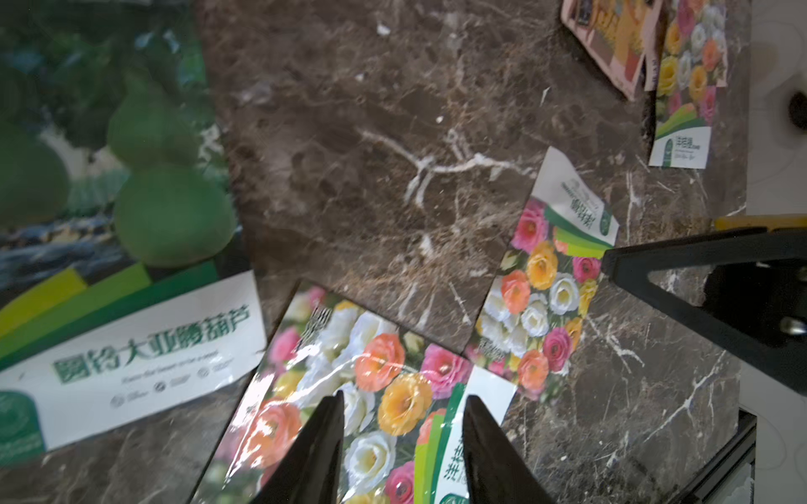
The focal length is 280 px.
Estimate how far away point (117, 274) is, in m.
0.115
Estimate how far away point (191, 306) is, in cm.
12.4
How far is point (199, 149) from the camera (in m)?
0.128
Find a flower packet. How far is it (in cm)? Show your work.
Location: (525, 342)
Endpoints: (509, 380), (589, 189)
Size in pixels = √((589 − 509)² + (380 − 189)²) = 207 px
Actual size ≈ 16.4 cm
Distance = focal length × actual size / size in pixels = 280 × 16.4 / 207 = 22.2 cm
